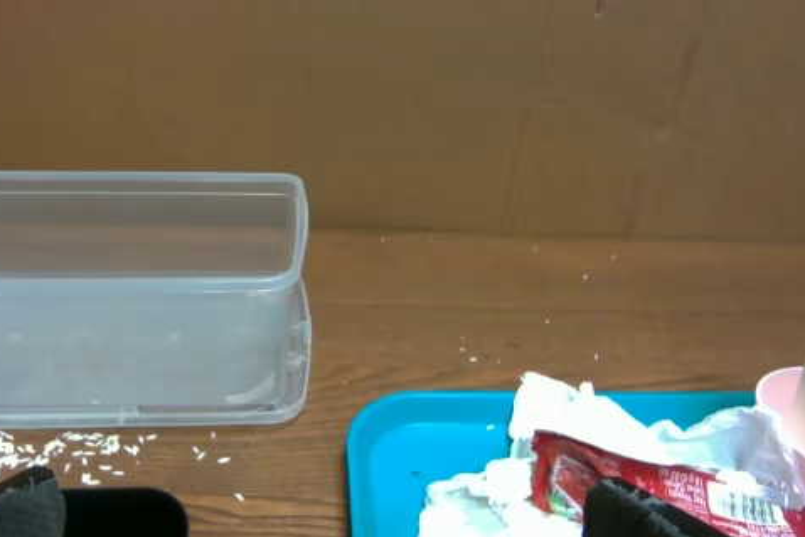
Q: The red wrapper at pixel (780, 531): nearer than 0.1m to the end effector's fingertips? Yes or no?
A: no
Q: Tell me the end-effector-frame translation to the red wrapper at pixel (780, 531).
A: 0.217m to the right, 0.139m down and 0.115m forward
